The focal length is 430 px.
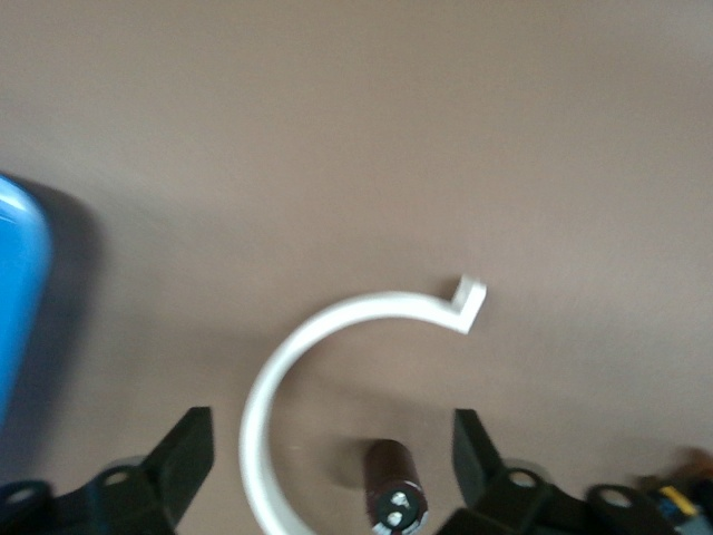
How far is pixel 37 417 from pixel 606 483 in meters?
0.330

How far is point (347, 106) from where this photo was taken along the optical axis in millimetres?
238

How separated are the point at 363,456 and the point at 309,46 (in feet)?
0.760

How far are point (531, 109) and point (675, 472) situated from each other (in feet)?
0.738

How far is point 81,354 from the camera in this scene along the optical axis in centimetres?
24.0

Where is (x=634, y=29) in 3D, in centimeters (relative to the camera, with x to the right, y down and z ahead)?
(15.3, -13.5, 23.9)

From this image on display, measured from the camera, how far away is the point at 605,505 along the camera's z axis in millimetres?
95

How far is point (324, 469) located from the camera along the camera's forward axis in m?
0.245

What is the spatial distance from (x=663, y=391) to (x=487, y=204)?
0.149 metres

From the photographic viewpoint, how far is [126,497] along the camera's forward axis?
0.322 ft

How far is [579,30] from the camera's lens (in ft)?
0.783

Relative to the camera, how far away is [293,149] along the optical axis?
23.8 centimetres

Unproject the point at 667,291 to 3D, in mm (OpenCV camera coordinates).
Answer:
(176, 11, 245)

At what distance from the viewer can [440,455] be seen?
0.808ft
